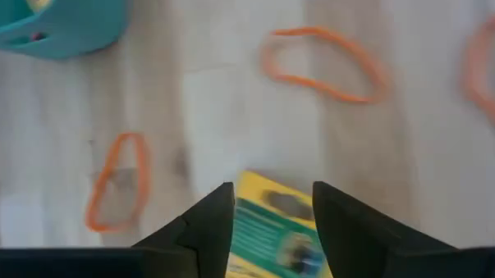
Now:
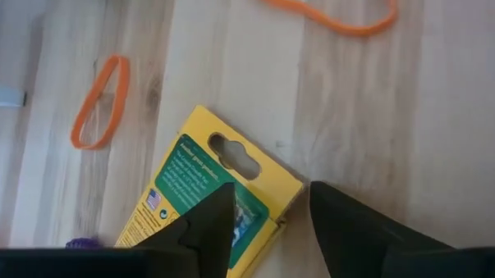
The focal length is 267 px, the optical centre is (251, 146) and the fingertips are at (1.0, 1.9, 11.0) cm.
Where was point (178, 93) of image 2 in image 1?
[209, 159]
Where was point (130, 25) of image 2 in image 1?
[132, 103]
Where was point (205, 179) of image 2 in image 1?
[272, 230]
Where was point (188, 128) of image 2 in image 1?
[241, 192]
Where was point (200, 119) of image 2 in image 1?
[249, 182]
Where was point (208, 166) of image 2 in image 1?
[269, 219]
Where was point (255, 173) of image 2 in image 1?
[311, 214]
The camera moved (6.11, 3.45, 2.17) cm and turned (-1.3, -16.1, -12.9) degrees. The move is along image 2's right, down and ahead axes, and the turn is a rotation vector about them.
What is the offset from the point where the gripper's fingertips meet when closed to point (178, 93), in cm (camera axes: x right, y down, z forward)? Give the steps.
Match in image 1: (209, 159)
Lens distortion: small
Without the rotation = (209, 159) rotated by (1.3, 16.1, 12.9) degrees = (283, 152)
Disparity in x = 283 - 178 = 105 px
Pixels from centre = 283 - 251 = 32 px
Depth = (focal length * move right - pixels from centre * move ahead) / disparity = (267 * 6.11 - 32 * 2.17) / 105 = (1631.37 - 69.44) / 105 = 1561.93 / 105 = 14.9 cm
Right of the camera = (x - centre x) * depth / focal length = (178 - 251) * 14.9 / 267 = -4.1 cm
Down from the camera = (y - centre y) * depth / focal length = (93 - 146) * 14.9 / 267 = -3.0 cm
From the fingertips = (right, down, depth) - fingertips = (-4.1, -3.0, 14.9) - (1.0, 1.9, 11.0) = (-5.1, -4.9, 3.9) cm
Between the fingers? no
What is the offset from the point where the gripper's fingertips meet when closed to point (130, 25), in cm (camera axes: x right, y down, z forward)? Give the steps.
Match in image 1: (132, 103)
Lens distortion: small
Without the rotation = (132, 103) rotated by (1.3, 16.1, 12.9) degrees = (225, 84)
Disparity in x = 225 - 130 = 95 px
Pixels from centre = 225 - 251 = -26 px
Depth = (focal length * move right - pixels from centre * move ahead) / disparity = (267 * 6.11 - (-26) * 2.17) / 95 = (1631.37 - (-56.42)) / 95 = 1687.79 / 95 = 17.8 cm
Right of the camera = (x - centre x) * depth / focal length = (130 - 251) * 17.8 / 267 = -8.1 cm
Down from the camera = (y - centre y) * depth / focal length = (25 - 146) * 17.8 / 267 = -8.1 cm
From the fingertips = (right, down, depth) - fingertips = (-8.1, -8.1, 17.8) - (1.0, 1.9, 11.0) = (-9.1, -10.0, 6.8) cm
Between the fingers? no
